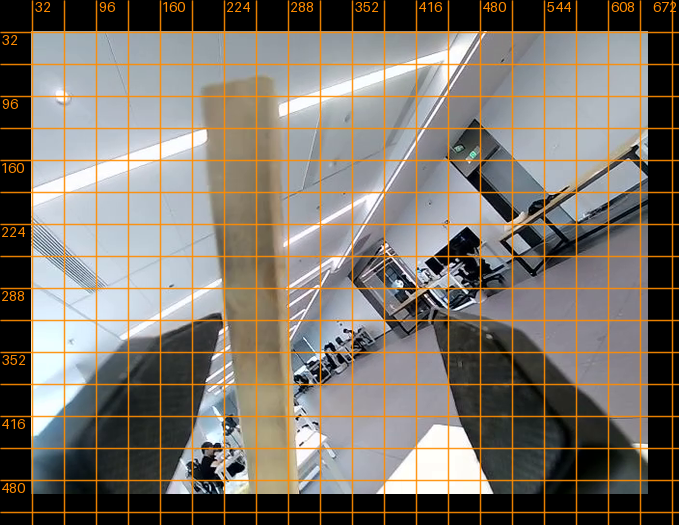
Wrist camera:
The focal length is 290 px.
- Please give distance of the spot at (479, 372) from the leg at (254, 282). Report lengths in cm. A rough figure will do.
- About 7 cm.
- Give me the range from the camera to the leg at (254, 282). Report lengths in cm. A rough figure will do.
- About 9 cm.
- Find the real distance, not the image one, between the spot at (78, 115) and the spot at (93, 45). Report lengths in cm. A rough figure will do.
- About 32 cm.
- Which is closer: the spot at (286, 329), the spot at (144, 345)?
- The spot at (144, 345).
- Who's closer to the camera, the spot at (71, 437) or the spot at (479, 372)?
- The spot at (71, 437).
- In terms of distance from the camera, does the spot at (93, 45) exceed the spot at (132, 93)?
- No.
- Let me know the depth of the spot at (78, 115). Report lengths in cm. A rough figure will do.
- About 137 cm.
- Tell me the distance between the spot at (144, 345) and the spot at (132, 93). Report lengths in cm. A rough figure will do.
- About 194 cm.
